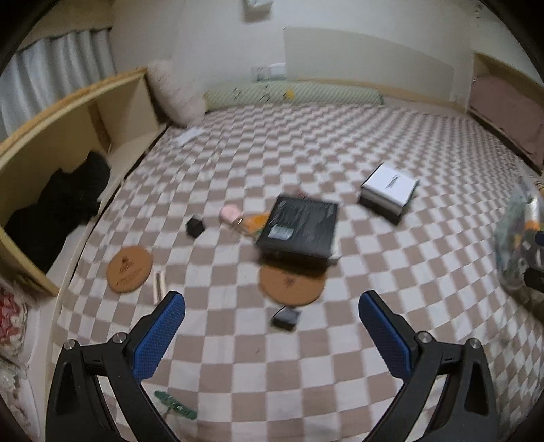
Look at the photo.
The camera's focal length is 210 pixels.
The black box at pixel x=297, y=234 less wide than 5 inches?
yes
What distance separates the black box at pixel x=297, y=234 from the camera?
About 28.0 centimeters.
